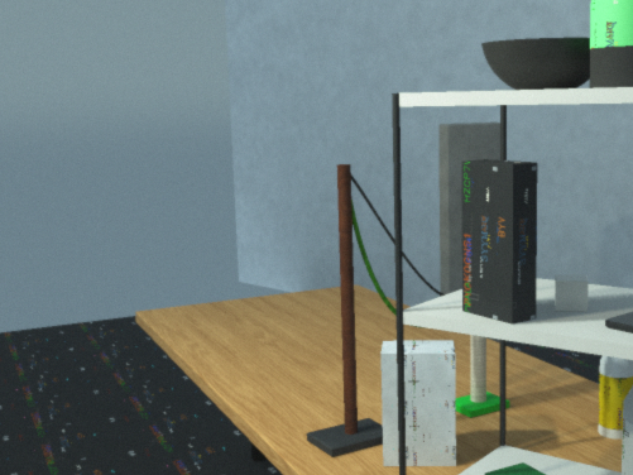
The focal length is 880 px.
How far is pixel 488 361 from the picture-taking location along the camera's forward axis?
5.710ft

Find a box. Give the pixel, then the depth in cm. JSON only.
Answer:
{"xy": [421, 403], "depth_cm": 124.1}

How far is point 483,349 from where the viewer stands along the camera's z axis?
57.17 inches

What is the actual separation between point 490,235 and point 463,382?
2.309ft

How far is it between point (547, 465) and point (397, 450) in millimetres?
213

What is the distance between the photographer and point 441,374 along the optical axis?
1.23 metres

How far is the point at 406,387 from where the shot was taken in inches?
48.82

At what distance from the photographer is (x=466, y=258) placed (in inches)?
40.00

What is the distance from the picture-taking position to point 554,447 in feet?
4.25

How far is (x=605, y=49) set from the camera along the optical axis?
2.815 ft

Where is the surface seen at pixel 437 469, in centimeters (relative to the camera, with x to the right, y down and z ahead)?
(17.3, 33.1, 124.3)

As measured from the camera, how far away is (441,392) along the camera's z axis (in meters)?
1.24

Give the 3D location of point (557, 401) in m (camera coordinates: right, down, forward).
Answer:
(0.418, 0.284, 1.497)
